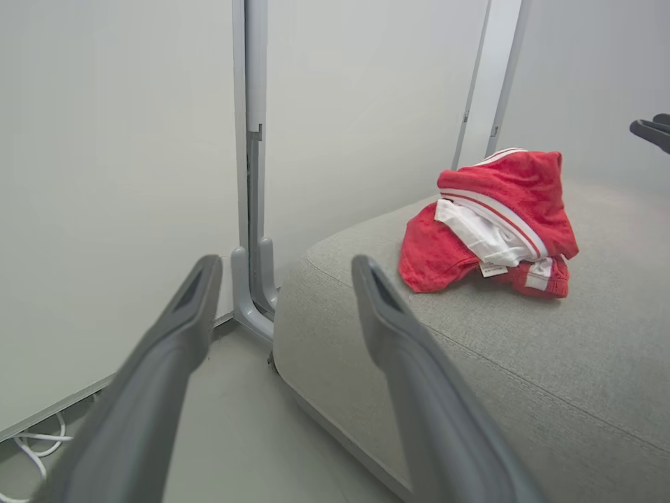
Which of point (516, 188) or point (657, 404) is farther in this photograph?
point (516, 188)

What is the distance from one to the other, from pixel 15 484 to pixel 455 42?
1593 millimetres

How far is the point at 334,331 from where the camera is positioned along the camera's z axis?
1.566 ft

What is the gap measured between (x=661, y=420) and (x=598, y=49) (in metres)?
1.22

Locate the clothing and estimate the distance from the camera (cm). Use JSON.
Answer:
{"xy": [493, 230], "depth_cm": 41.9}

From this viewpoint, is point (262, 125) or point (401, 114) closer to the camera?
point (262, 125)

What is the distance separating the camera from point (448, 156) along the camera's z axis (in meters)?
1.47

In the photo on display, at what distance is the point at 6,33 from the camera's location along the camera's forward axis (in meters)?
0.34

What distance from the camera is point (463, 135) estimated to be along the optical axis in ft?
4.98

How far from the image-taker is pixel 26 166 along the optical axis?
40.1 centimetres

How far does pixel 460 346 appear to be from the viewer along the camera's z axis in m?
0.39

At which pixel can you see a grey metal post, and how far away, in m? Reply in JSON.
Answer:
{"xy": [252, 209], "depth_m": 0.760}

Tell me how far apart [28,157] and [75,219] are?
105 mm

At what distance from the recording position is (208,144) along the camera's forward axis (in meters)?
0.61

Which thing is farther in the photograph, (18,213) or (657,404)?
(18,213)

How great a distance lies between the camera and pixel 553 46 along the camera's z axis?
1.17m

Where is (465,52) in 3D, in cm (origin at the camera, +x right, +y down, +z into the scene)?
(46.9, -72.0, 125.1)

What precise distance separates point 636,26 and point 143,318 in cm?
151.9

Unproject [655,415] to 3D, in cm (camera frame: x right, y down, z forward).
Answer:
(27.3, 14.0, 31.0)
